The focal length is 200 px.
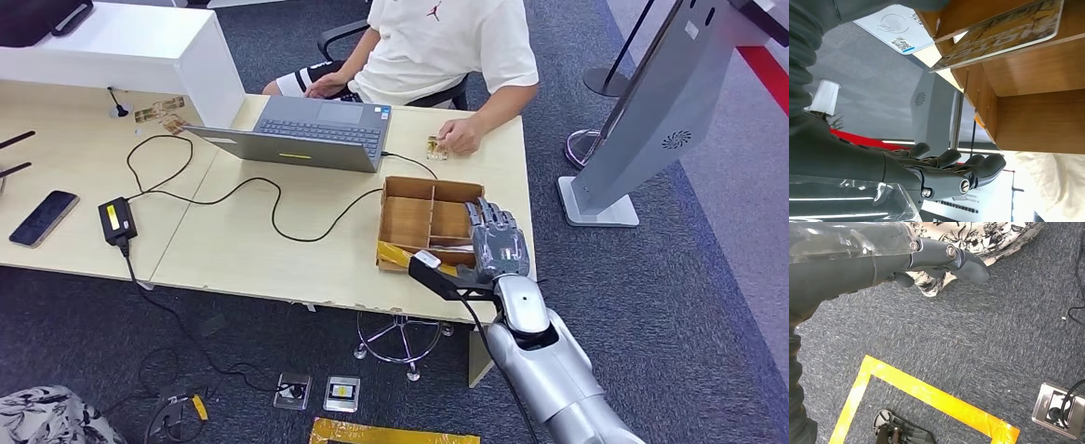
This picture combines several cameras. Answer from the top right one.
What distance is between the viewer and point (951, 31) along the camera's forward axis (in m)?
0.14

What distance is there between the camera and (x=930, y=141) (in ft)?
3.34

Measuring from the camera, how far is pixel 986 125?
0.675 ft

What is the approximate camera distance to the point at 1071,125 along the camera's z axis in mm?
181

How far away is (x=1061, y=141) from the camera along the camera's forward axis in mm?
180

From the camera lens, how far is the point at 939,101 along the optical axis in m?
1.05

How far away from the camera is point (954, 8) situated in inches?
5.76

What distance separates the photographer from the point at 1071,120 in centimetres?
18.3
